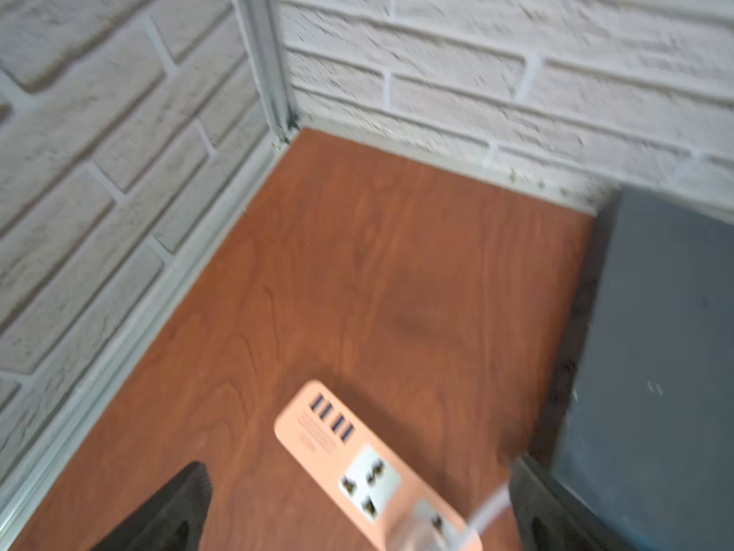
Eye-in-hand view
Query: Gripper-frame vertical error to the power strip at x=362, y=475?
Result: down: 12.0 cm
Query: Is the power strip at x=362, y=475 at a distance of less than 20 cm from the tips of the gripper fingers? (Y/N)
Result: Y
